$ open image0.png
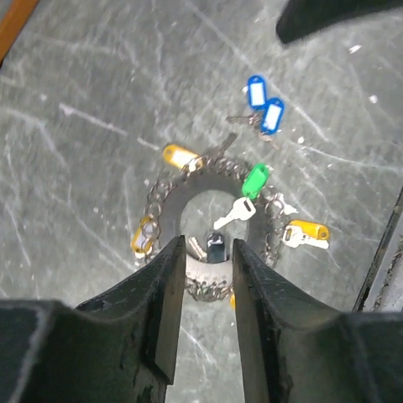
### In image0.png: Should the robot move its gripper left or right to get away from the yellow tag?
right

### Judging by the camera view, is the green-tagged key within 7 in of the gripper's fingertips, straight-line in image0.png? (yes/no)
No.

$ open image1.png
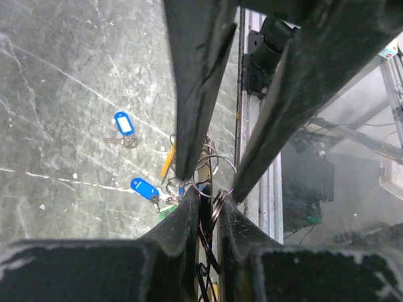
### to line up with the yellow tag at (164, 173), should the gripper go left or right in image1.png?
left

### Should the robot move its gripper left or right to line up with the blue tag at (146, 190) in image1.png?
left

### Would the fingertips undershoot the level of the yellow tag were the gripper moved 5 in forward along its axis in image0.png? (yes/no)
Yes.

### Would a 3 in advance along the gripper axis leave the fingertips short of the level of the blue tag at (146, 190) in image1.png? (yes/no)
Yes.

